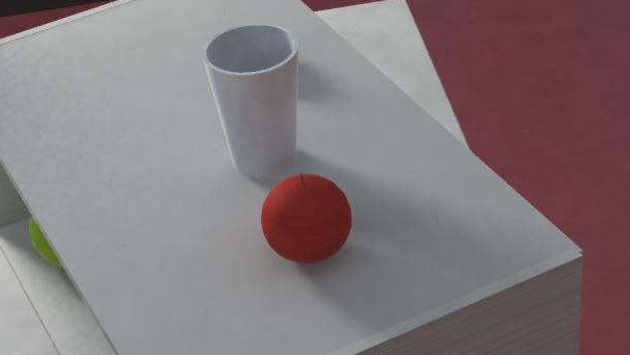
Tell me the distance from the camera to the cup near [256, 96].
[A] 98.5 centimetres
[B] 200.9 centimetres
[A] 98.5 centimetres
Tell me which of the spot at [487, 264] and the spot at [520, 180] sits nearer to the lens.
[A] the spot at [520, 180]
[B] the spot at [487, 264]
[B] the spot at [487, 264]
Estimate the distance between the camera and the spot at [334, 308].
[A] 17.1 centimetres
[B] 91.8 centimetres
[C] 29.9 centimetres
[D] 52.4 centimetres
[B] 91.8 centimetres
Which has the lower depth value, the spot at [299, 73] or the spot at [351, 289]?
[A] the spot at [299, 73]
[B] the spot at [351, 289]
[B] the spot at [351, 289]
